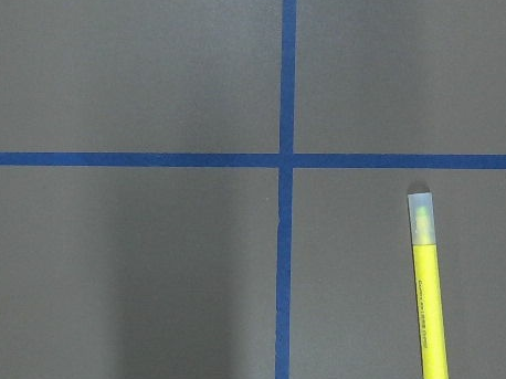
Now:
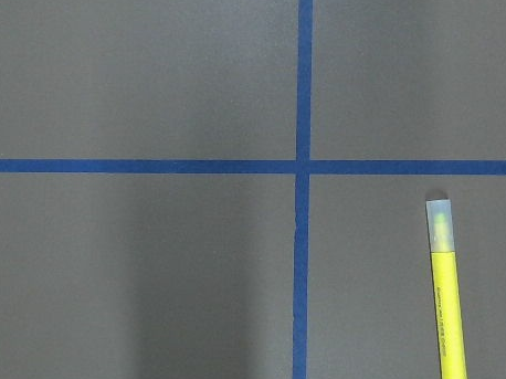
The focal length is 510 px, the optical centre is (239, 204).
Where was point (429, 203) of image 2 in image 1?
[410, 197]
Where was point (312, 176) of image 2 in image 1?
[295, 169]
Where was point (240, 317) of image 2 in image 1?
[223, 311]
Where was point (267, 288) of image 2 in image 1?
[251, 282]
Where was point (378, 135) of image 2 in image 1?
[361, 129]
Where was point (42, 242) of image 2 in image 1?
[23, 236]
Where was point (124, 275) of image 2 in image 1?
[106, 269]
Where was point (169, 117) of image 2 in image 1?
[152, 110]
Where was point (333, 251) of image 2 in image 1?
[316, 244]
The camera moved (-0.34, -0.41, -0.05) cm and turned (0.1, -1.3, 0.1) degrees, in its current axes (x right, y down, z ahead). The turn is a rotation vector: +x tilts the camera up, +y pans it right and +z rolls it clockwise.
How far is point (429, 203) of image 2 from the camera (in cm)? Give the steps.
Same point in image 1: (410, 197)
Lens distortion: small
With the camera's turn undone = (410, 197) rotated by (-0.1, 1.3, -0.1) degrees = (423, 198)
Shift in x = 423 - 429 = -6 px, too small to triangulate
Depth ~ 35.1 cm
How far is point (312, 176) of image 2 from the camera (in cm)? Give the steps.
Same point in image 1: (295, 169)
Lens distortion: small
With the camera's turn undone = (295, 169) rotated by (-0.1, 1.3, -0.1) degrees = (307, 170)
Shift in y = 170 - 176 = -6 px, too small to triangulate
Depth ~ 36.7 cm
